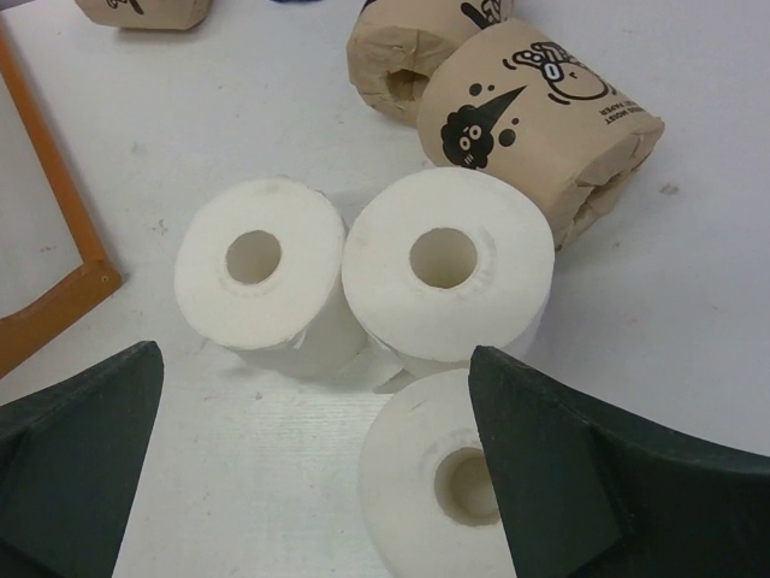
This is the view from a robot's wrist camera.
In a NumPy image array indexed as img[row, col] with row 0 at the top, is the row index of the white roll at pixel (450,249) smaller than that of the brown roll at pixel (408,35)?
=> No
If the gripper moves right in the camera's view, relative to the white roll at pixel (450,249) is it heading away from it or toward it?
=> Toward it
